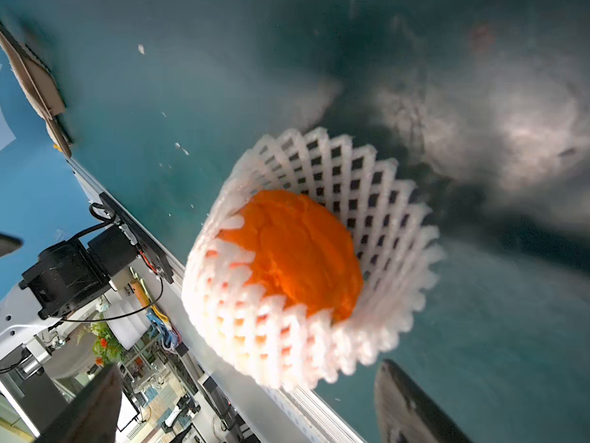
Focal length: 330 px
Q1. Figure out whether pixel [465, 116] or pixel [236, 138] is nearer the camera.
A1. pixel [465, 116]

Q2. Camera-to-pixel [334, 350] range? Measure in centimeters. A rough figure will do. Just the number.
A2. 10

Q3. What is the distance between the camera and pixel [290, 348]? Measure in centimeters. A rough figure will do. Just the number.
A3. 10

Q4. Please tell me the depth of pixel [303, 234] as seen from the camera. Measure in centimeters. A rough figure will do. Just the number.
A4. 10

Q5. Who's closer to the camera, pixel [399, 419] or pixel [166, 205]?
A5. pixel [399, 419]

Q6. What distance is there between pixel [303, 234] and pixel [399, 419]? Measure in centimeters. A rough figure will do. Just the number.
A6. 5

Q7. Can you measure pixel [334, 350] to pixel [166, 205]? Measure in centimeters. A rough figure will do. Just the number.
A7. 24

